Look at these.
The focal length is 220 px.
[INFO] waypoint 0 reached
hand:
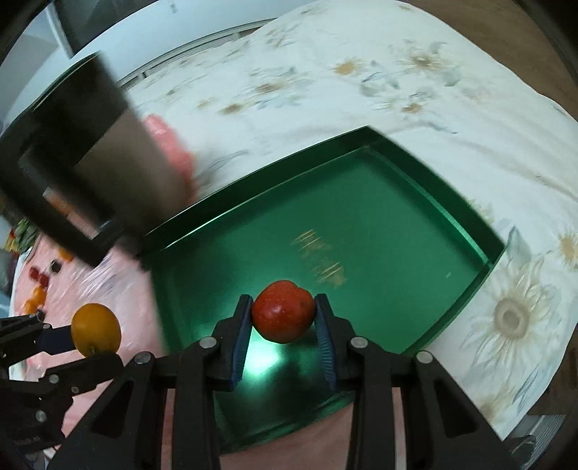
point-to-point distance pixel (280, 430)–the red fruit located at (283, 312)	98 mm
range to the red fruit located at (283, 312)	101 mm
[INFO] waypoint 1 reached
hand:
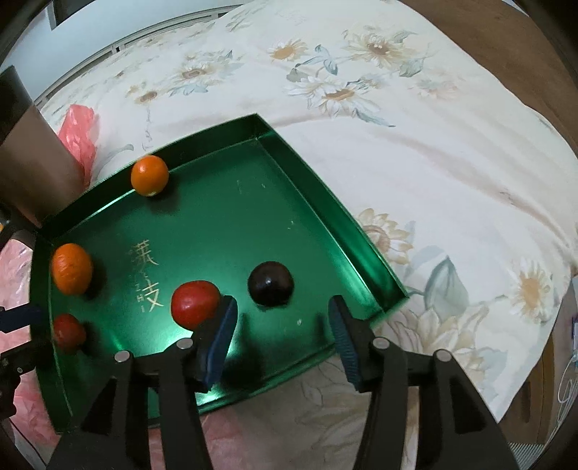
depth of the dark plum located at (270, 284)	129 mm
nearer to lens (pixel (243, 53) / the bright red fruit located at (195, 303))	the bright red fruit located at (195, 303)
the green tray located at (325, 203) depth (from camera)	162 mm
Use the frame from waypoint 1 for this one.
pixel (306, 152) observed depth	209 mm
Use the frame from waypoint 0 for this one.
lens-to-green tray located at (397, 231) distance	195 mm
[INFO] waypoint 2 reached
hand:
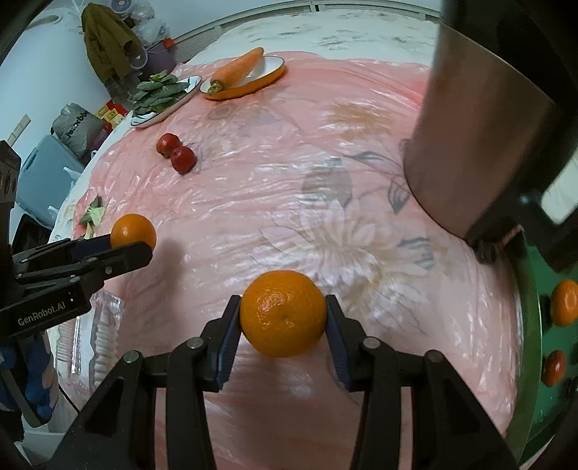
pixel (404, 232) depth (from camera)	161 mm
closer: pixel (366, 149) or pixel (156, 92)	pixel (366, 149)
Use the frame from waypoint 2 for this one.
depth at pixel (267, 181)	206 mm
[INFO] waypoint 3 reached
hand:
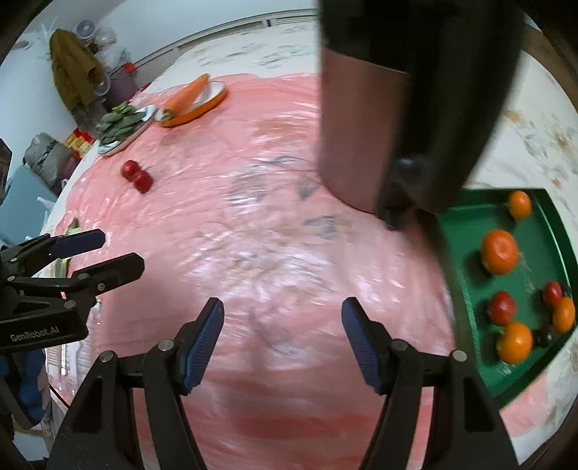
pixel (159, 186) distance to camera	281 mm
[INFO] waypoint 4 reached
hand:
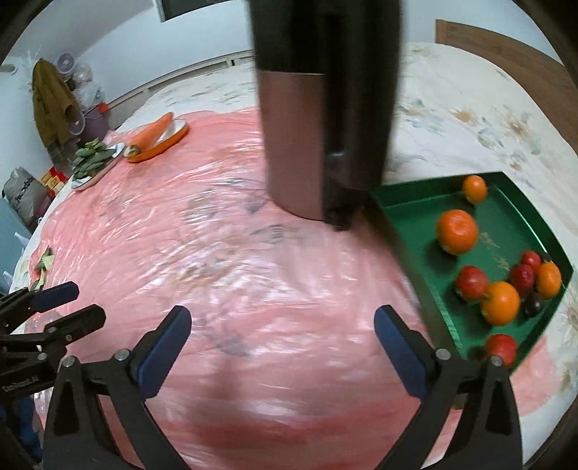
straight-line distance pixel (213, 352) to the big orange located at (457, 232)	231 mm
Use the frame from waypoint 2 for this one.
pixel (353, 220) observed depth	170 mm
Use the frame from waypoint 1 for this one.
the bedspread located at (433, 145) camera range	211 mm
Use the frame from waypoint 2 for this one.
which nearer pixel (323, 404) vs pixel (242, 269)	pixel (323, 404)
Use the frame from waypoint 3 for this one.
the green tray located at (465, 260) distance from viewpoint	166 mm
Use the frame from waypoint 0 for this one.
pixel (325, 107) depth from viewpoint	313 mm
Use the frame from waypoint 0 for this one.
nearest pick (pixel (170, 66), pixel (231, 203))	pixel (231, 203)
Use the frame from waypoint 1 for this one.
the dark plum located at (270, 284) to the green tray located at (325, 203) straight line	74 mm
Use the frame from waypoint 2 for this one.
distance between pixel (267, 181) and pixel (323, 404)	190 mm
